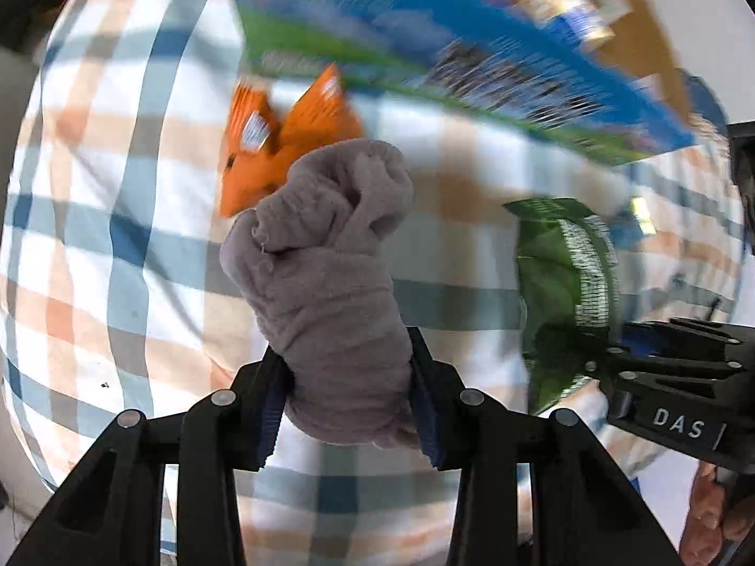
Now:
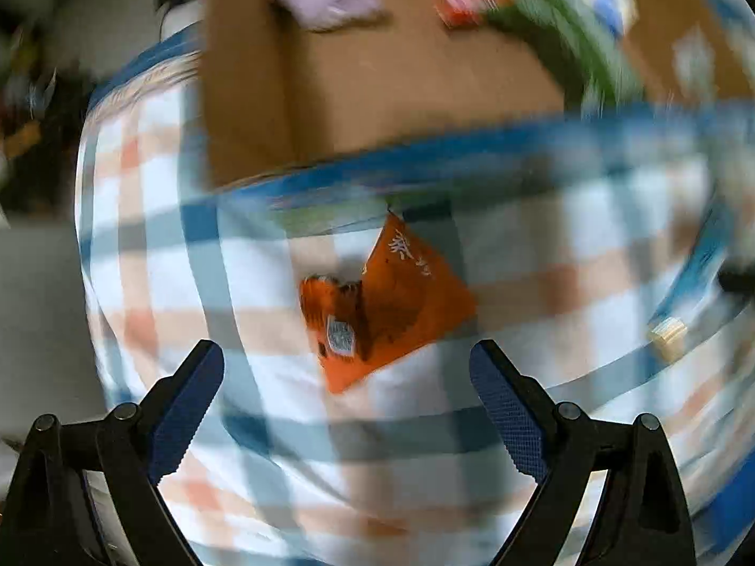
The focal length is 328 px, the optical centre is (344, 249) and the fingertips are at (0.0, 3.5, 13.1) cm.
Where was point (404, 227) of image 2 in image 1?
[340, 77]
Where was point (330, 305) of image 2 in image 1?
[257, 107]
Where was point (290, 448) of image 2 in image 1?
[163, 266]
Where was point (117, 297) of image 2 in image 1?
[63, 94]
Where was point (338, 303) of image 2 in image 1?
[264, 110]
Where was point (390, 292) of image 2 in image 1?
[310, 122]
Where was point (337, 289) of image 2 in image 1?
[266, 105]
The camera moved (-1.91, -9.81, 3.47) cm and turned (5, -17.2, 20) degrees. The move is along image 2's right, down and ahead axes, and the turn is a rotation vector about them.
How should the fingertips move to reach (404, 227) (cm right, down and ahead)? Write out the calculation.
In image 1: (340, 77)
Lens distortion: too large to triangulate
Depth by eye ≈ 15.4 cm
Right of the camera = (x - centre x) · depth / focal length = (404 - 344) · 15.4 / 328 = 2.8 cm
Down from the camera = (y - centre y) · depth / focal length = (227 - 249) · 15.4 / 328 = -1.0 cm
From the fingertips = (right, down, depth) - fingertips = (2.8, -1.0, 15.4) - (0.0, 3.5, 13.1) = (2.8, -4.5, 2.3) cm
Is that point where the fingertips would close? no
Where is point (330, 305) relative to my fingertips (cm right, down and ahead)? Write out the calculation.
In image 1: (257, 107)
Lens distortion: too large to triangulate
Depth by eye ≈ 14.3 cm
Right of the camera = (x - centre x) · depth / focal length = (330 - 344) · 14.3 / 328 = -0.6 cm
Down from the camera = (y - centre y) · depth / focal length = (305 - 249) · 14.3 / 328 = 2.4 cm
From the fingertips = (right, down, depth) - fingertips = (-0.6, 2.4, 14.3) - (0.0, 3.5, 13.1) = (-0.6, -1.1, 1.2) cm
Is that point where the fingertips would close? maybe
